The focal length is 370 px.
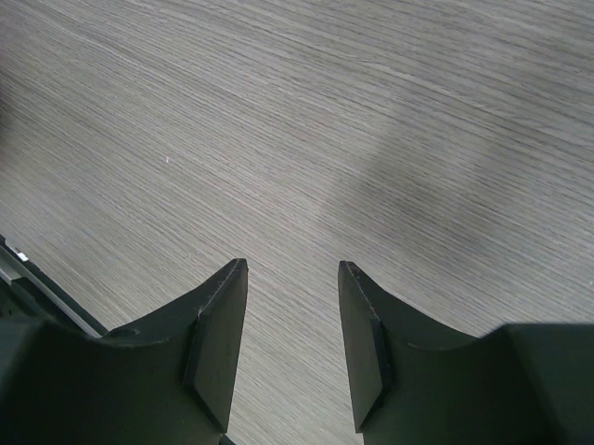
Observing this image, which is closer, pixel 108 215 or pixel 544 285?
pixel 544 285

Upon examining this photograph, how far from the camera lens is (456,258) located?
0.18 metres

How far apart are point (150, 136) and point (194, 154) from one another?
0.04 metres

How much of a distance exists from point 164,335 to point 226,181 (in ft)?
0.58

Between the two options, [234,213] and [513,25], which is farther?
[234,213]

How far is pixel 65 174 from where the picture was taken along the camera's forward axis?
0.31m

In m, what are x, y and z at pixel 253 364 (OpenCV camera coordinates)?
(-0.030, 0.100, 0.258)

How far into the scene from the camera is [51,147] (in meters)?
0.32

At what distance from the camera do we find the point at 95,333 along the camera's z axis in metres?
0.34

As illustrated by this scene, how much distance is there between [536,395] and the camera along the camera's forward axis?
0.03 metres

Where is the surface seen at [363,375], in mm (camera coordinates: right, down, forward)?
(17, 39, 92)

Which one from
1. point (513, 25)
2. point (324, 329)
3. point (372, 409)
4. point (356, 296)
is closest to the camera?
point (372, 409)

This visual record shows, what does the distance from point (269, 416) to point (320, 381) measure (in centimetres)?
5.6

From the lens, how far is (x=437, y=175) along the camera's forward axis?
18.2 centimetres

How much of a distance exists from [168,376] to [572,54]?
0.19 metres

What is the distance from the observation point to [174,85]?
0.24 metres

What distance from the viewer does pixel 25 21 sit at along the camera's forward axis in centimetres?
30.1

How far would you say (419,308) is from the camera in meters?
0.20

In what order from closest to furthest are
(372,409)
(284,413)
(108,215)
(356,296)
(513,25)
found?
(372,409) → (356,296) → (513,25) → (284,413) → (108,215)

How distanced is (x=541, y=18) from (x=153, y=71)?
22.4 cm

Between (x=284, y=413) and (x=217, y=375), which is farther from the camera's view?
(x=284, y=413)

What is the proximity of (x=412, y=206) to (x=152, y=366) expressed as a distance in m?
0.16

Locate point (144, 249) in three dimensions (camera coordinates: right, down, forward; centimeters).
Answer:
(-11.9, 2.1, 28.6)
